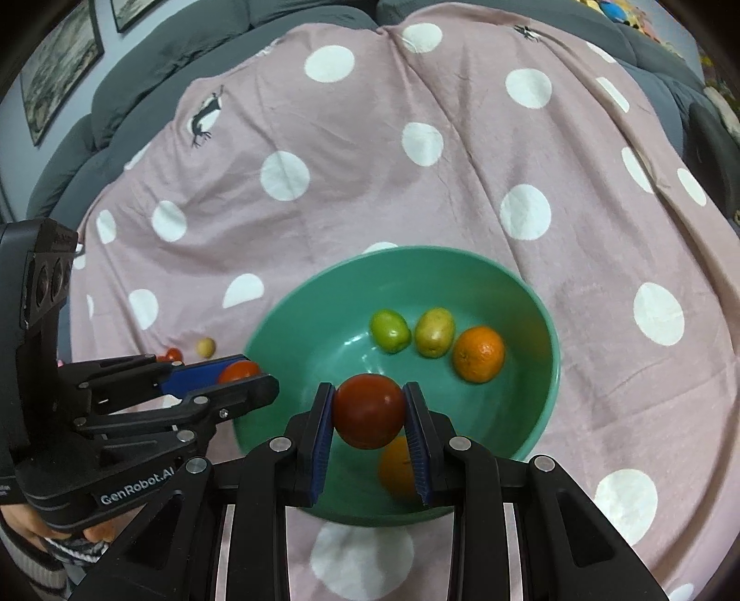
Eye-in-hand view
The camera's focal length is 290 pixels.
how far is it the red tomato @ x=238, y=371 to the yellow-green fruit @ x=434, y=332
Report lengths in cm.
Close to 14.9 cm.
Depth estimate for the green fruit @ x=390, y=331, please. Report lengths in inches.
I'd say 9.6 in.
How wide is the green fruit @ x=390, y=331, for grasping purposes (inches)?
1.3 in wide.
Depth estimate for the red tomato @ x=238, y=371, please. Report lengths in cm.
I'd estimate 14.7 cm.
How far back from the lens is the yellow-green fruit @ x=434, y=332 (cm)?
Roughly 22.4 cm.
